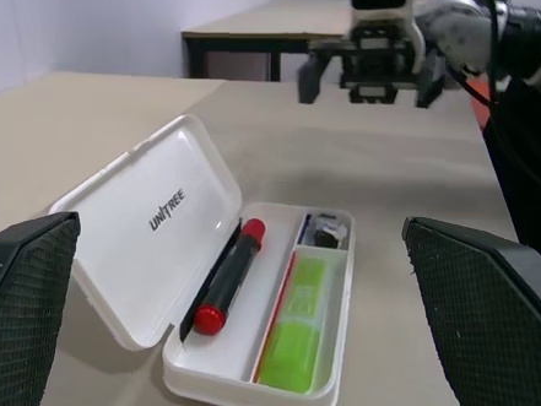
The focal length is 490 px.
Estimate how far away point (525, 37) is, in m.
0.380
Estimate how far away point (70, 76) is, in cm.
95.1
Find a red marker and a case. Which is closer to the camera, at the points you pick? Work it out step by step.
Red marker: at (214, 310), depth ≈ 27.0 cm
Case: at (162, 211), depth ≈ 30.0 cm
Depths: 27.0 < 30.0
Closer to the camera: red marker
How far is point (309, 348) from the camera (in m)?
0.249
